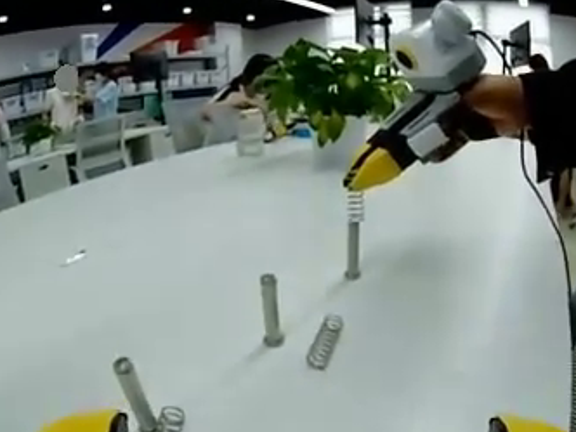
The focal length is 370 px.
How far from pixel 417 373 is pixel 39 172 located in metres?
2.981

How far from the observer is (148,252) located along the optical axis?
46.6cm

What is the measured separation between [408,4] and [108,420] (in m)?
6.465

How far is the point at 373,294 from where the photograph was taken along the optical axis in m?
0.340

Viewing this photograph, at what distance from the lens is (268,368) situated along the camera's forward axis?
0.250 meters

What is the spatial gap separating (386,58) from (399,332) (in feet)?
2.353

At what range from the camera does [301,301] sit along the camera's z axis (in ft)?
1.100

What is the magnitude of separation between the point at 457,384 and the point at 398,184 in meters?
0.555

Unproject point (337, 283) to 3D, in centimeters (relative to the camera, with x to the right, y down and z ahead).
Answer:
(5.0, 6.8, 36.4)

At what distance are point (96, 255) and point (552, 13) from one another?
6.257 meters

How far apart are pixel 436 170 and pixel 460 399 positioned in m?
0.745

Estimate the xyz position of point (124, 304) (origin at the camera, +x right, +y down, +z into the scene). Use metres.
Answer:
(-0.170, 0.087, 0.343)

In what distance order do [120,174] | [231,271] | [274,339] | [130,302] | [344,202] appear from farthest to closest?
[120,174] > [344,202] > [231,271] > [130,302] > [274,339]

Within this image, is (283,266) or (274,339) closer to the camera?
(274,339)

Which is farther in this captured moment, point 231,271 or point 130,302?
point 231,271

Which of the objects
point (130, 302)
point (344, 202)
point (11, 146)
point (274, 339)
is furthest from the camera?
point (11, 146)

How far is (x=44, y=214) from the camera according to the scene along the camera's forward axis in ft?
2.370

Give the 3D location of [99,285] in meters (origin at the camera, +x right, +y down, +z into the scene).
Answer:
(-0.222, 0.076, 0.384)

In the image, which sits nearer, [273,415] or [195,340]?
[273,415]

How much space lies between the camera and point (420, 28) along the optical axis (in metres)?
0.288

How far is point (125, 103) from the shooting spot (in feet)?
15.429

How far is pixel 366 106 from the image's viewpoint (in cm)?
84.8

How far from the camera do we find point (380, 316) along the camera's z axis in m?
0.303
